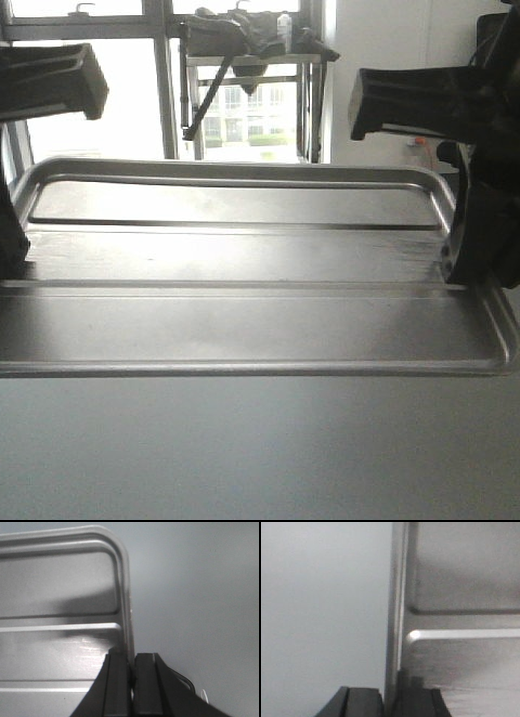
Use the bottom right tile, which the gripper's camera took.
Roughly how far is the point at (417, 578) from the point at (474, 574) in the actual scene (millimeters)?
Looks like 21 millimeters.
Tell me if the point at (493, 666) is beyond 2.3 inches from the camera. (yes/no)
Yes
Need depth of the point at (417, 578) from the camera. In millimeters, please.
It's roughly 129 millimeters from the lens.
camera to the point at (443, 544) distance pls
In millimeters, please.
The depth is 128 millimeters.
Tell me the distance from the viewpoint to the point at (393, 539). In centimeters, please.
The depth is 12.0 centimeters.
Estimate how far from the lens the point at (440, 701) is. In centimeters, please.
Maybe 10.7 centimeters.
